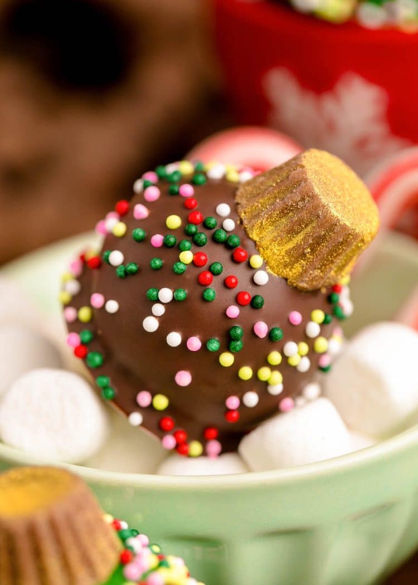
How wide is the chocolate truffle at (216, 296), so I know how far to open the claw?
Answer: 40 millimeters
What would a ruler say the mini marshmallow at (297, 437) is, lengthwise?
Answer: 16 millimeters
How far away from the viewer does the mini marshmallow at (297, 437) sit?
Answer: 165 millimeters
